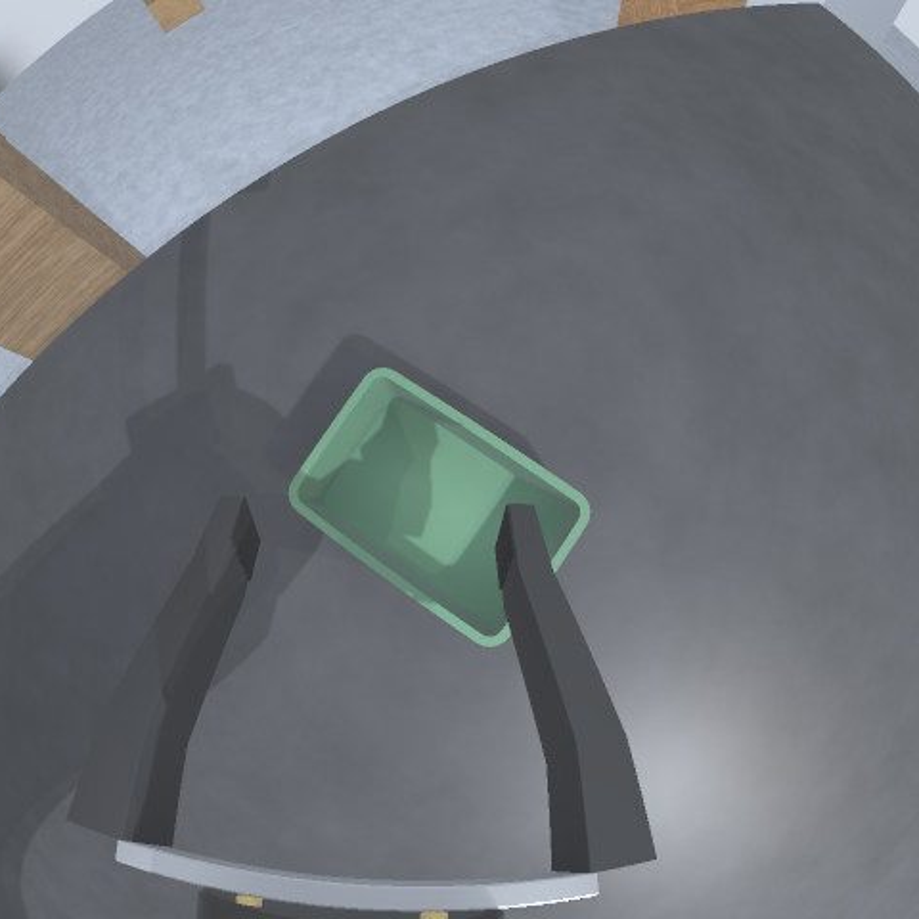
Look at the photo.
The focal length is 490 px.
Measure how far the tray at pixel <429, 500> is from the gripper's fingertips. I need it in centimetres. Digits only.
7.9
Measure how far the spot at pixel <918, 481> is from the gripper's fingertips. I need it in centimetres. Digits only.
33.5
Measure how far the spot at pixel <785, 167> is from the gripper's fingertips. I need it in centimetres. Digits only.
36.8
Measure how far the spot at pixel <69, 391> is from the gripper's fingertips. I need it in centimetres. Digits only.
26.6
